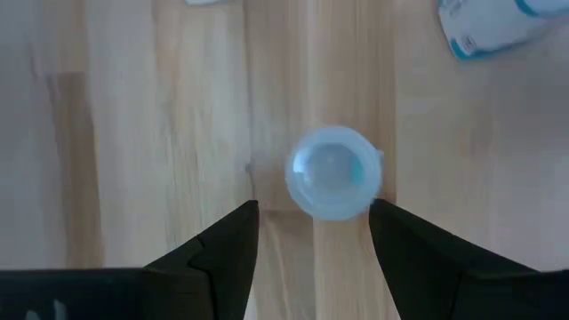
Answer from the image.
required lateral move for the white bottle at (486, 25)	right
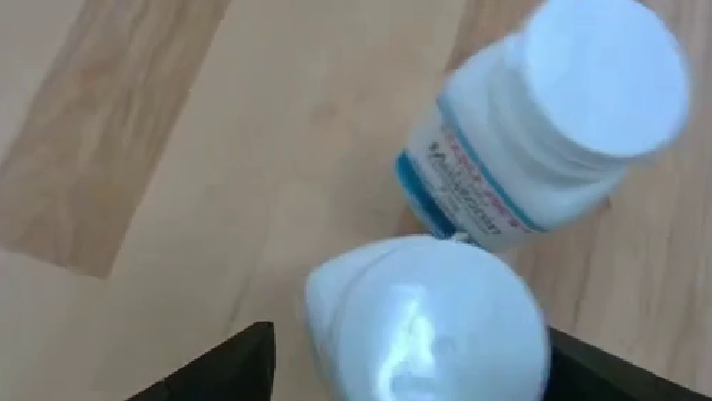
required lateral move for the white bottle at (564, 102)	right
